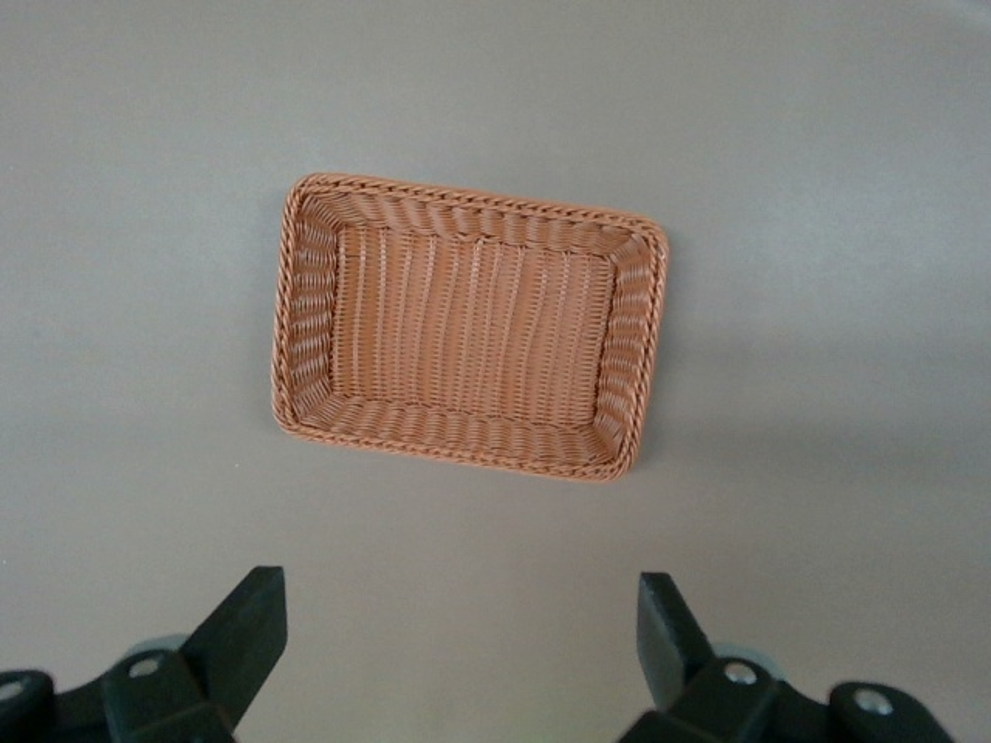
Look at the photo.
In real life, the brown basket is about thirty-four centimetres long.
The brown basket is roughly twenty-four centimetres across.
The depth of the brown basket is sixty centimetres.
